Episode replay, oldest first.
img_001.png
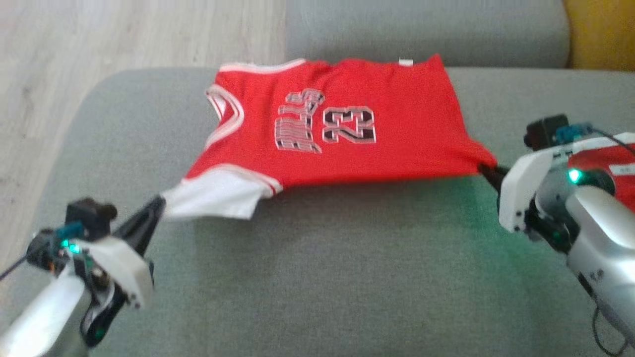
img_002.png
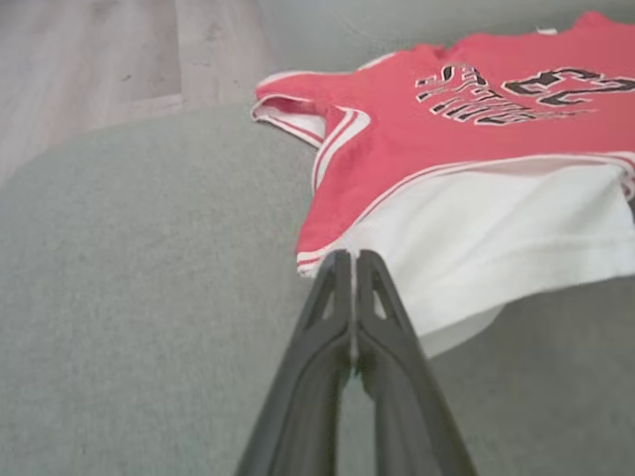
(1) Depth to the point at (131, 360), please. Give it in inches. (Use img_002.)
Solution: 8.6 in
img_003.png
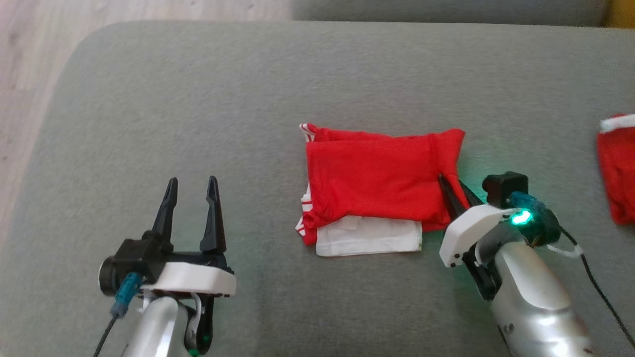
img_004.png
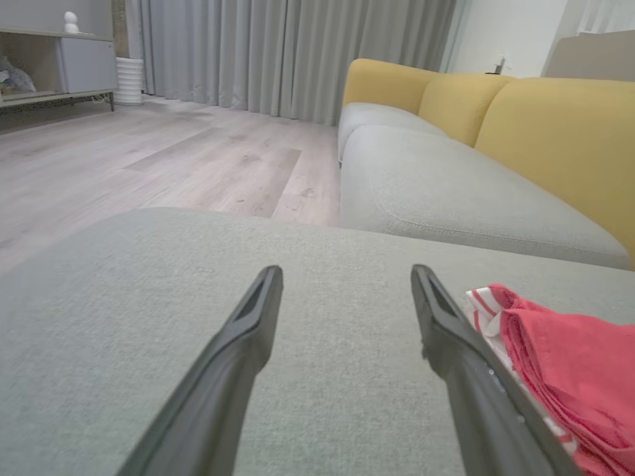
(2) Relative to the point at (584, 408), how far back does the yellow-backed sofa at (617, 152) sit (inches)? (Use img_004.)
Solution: 21.8 in
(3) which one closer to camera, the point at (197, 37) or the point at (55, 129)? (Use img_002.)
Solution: the point at (55, 129)
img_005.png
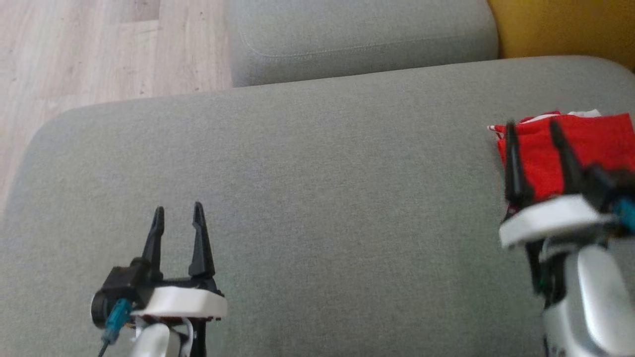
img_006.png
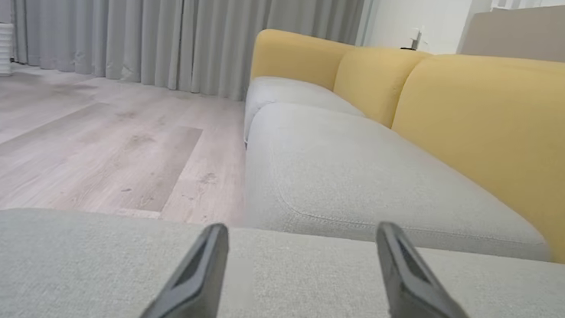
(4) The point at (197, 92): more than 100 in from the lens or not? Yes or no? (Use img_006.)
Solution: yes
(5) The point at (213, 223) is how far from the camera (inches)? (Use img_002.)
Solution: 10.9 in
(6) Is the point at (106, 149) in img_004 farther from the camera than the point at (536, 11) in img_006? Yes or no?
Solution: yes
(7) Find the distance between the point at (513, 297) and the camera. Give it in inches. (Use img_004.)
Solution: 8.7 in
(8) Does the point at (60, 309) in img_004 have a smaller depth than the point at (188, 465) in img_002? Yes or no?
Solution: no
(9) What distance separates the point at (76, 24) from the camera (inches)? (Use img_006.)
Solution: 136.1 in
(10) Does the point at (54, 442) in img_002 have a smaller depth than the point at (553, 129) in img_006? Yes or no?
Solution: yes
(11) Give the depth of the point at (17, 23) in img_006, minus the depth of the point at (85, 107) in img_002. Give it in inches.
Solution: 88.7 in
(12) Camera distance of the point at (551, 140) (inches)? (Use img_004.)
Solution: 38.1 in
